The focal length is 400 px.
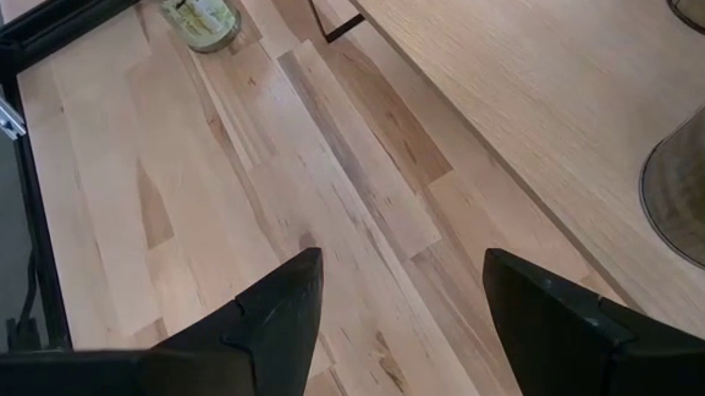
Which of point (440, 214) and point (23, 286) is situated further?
point (23, 286)

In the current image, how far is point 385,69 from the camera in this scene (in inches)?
16.58

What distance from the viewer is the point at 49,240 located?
0.455 m

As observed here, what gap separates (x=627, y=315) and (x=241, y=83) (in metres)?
0.461

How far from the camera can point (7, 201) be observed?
0.488 metres

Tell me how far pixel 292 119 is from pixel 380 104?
0.096 metres

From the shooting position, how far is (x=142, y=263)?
0.416 meters

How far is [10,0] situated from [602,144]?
824 millimetres

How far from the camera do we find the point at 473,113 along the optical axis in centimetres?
21.9

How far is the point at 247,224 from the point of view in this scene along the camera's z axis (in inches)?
15.78

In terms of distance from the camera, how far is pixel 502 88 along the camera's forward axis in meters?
0.219

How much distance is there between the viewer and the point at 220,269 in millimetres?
392

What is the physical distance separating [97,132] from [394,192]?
376mm

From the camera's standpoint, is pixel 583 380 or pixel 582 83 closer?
pixel 583 380

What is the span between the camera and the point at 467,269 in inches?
13.14

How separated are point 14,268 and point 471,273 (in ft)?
1.581

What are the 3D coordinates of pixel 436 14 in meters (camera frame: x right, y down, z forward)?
(0.054, -0.117, 0.247)

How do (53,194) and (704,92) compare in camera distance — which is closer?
(704,92)

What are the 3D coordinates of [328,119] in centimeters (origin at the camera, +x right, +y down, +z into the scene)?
(-2.5, -8.3, 41.8)

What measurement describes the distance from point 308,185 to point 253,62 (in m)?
0.178

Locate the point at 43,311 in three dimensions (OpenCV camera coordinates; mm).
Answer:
(-313, 114, 415)

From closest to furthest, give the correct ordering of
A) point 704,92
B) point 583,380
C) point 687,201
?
point 583,380
point 687,201
point 704,92

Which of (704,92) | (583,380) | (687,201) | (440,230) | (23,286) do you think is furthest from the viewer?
(23,286)
